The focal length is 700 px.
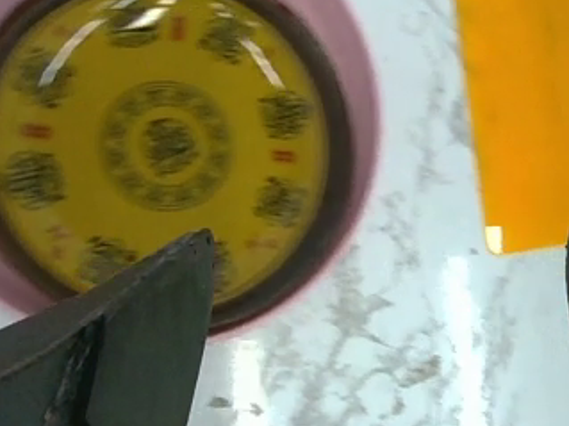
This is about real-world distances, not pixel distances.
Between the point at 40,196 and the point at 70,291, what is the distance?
38 millimetres

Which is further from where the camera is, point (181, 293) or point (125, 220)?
point (125, 220)

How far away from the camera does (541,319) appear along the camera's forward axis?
0.39 m

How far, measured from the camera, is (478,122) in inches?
15.14

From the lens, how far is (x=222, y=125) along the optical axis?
314mm

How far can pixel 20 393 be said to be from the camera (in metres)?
0.08

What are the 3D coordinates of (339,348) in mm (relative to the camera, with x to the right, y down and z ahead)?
(28, 66, 346)

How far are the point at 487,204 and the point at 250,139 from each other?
147 millimetres

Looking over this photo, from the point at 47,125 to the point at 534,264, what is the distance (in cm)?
26.7

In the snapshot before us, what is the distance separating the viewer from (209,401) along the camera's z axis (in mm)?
323

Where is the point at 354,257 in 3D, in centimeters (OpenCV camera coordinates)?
(3.5, 2.2, 35.2)

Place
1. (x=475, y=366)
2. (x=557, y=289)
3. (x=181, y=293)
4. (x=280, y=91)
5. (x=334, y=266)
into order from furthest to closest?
(x=557, y=289)
(x=475, y=366)
(x=334, y=266)
(x=280, y=91)
(x=181, y=293)

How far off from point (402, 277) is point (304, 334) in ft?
0.20

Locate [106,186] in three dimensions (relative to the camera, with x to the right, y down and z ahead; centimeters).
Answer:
(-7.0, -1.1, 29.5)

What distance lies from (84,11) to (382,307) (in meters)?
0.19

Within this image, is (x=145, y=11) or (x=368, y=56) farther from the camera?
(x=368, y=56)

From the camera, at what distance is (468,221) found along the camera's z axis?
1.242 ft

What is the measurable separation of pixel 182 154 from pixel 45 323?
0.687ft

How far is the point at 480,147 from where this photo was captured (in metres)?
0.38

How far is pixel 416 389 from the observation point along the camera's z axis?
361 millimetres

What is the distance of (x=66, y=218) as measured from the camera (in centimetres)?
28.7

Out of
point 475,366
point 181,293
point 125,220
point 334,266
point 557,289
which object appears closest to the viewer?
point 181,293

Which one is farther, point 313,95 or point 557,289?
point 557,289
